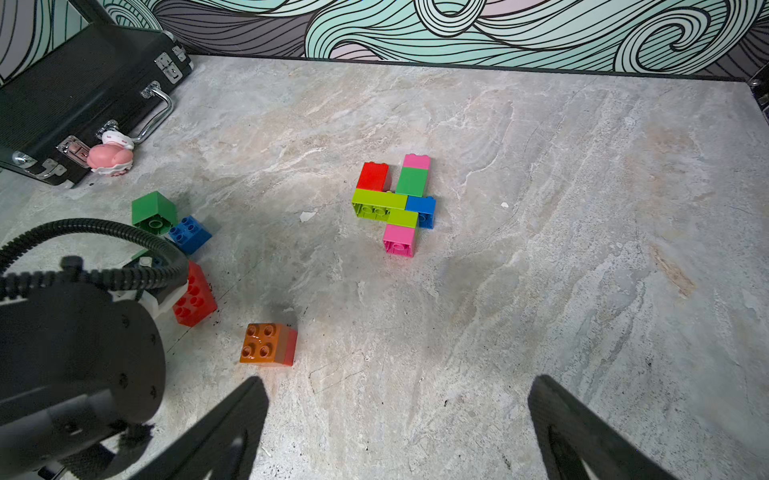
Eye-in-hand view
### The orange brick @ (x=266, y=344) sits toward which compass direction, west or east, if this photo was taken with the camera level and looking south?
East

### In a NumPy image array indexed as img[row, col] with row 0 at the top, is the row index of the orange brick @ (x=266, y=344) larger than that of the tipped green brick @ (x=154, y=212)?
Yes

